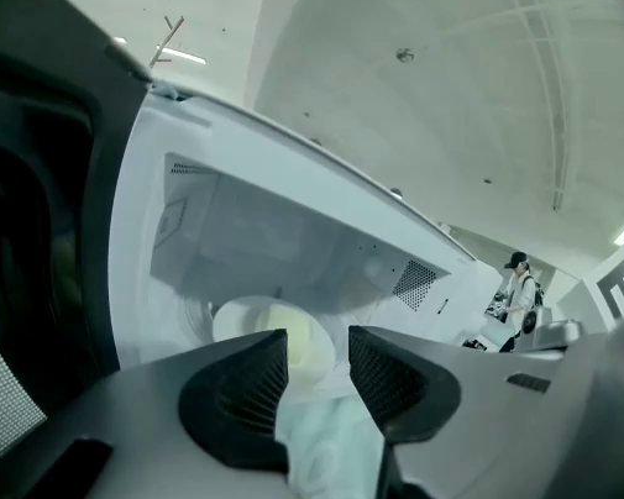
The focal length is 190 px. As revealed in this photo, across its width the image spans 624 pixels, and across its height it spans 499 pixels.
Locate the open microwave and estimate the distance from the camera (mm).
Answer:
[286, 237], 401 mm

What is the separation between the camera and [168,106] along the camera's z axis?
0.198 ft

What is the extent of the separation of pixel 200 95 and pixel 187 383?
115 mm

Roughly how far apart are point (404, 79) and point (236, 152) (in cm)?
309.9

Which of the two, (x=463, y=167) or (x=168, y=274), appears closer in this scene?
(x=168, y=274)

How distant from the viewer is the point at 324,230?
42.2cm

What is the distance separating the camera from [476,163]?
8.415 ft

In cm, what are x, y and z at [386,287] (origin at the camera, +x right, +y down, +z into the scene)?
(11.4, 5.9, 27.5)

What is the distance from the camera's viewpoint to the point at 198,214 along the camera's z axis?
289mm

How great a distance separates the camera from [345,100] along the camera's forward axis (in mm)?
2760

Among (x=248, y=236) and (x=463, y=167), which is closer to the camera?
(x=248, y=236)

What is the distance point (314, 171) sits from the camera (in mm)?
100

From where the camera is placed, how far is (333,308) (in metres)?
0.368

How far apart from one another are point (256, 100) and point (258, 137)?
3492 mm

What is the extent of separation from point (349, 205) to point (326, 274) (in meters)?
0.327

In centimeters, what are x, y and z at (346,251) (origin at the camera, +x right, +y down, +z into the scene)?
(7.3, 0.4, 38.9)

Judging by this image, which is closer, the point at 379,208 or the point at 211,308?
the point at 379,208

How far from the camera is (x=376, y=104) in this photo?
8.323 feet
